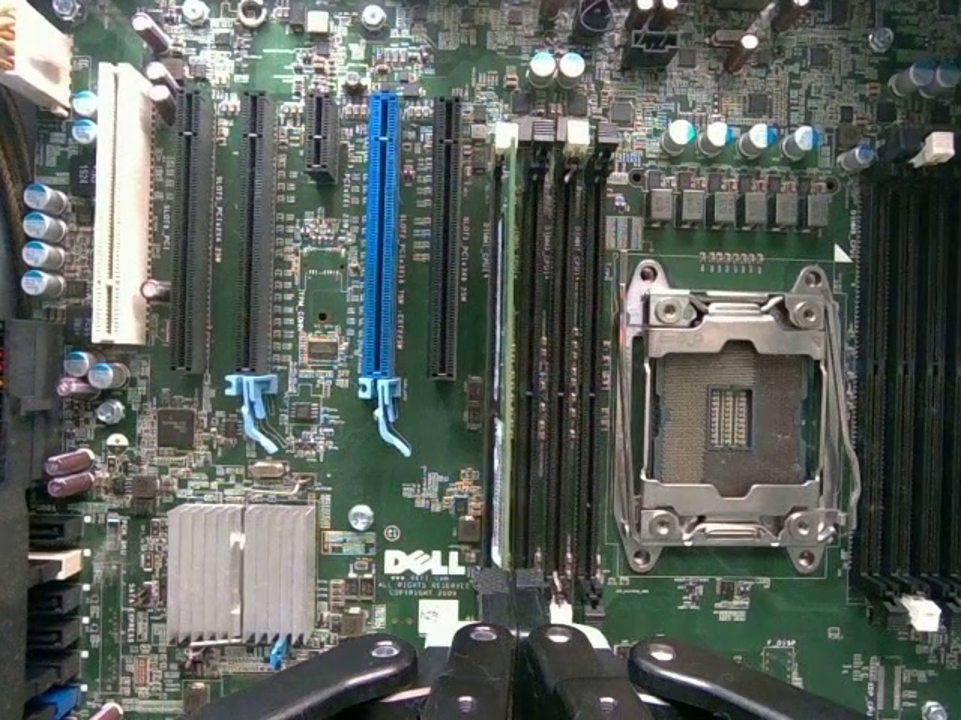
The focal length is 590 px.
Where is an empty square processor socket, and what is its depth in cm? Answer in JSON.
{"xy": [732, 413], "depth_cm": 19.6}
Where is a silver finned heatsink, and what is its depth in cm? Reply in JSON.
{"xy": [241, 572], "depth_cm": 18.7}
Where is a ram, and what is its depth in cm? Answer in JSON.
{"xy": [502, 374], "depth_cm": 18.0}
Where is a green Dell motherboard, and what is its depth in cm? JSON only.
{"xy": [331, 224], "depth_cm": 19.6}
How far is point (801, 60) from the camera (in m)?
0.199
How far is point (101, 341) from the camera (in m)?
0.179
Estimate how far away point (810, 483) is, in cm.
19.5
